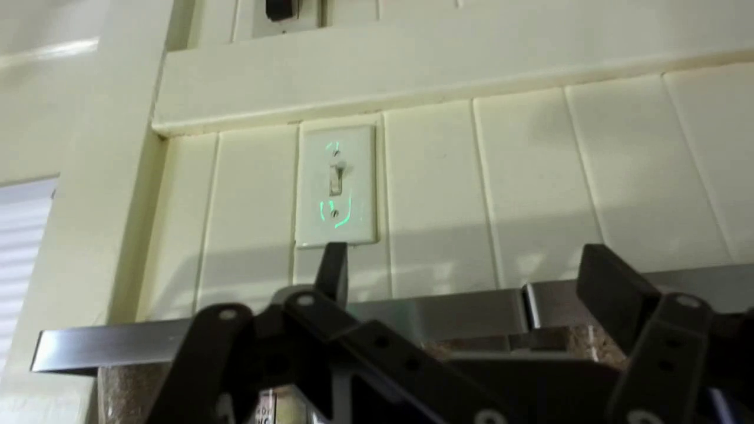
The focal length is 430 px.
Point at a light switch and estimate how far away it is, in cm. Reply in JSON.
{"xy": [336, 208], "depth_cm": 37.1}
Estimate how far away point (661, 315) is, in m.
0.11
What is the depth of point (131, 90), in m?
0.45
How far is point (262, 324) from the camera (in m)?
0.11
